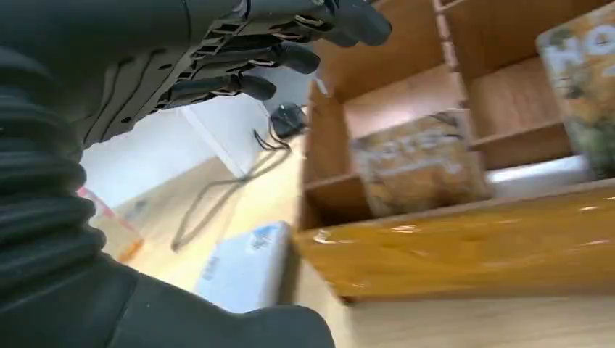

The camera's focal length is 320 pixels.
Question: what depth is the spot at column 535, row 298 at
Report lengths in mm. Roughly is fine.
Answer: 172

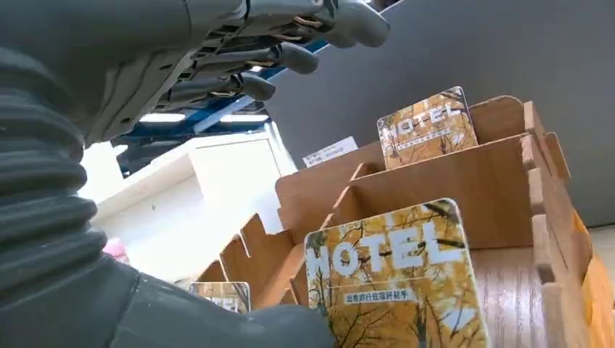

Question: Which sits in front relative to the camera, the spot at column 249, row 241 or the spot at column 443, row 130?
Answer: spot at column 443, row 130

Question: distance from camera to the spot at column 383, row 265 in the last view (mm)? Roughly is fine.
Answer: 81

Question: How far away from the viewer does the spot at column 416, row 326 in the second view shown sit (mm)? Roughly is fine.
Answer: 72

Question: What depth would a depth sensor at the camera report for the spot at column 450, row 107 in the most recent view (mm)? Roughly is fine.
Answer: 155

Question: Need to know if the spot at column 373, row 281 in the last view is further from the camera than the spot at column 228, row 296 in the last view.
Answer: no

